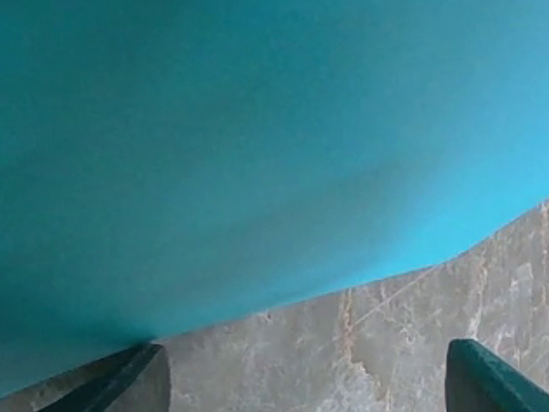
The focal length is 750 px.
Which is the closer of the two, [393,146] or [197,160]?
[197,160]

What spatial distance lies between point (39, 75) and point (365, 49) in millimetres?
55

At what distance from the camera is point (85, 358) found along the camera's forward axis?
0.452 ft

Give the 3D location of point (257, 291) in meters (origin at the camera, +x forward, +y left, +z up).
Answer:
(0.157, 0.003, -0.018)

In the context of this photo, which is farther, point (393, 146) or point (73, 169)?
point (393, 146)

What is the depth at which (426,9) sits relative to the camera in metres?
0.13

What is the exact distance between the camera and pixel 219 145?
11.9 cm

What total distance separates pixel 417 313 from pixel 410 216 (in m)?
0.06

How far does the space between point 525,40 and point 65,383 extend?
10.9 centimetres

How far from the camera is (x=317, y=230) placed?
6.06 inches

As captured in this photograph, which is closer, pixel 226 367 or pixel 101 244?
pixel 101 244

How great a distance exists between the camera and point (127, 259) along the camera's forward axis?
0.408 feet

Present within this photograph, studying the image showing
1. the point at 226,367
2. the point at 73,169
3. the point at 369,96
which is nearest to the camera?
the point at 73,169

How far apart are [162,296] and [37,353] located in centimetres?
2.4

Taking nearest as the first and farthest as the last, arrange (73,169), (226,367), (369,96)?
(73,169)
(369,96)
(226,367)

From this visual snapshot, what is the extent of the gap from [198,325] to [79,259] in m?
0.04

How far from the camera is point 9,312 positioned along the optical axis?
11.4 centimetres

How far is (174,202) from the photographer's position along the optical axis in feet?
0.40

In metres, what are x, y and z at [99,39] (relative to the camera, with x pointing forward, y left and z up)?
(0.094, 0.021, 0.020)

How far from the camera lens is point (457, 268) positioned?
0.751 feet

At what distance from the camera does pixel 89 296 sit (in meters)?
0.12

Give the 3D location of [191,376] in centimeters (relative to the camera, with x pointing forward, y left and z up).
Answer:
(16.3, 1.8, -3.7)

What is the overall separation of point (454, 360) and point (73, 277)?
2.70 inches
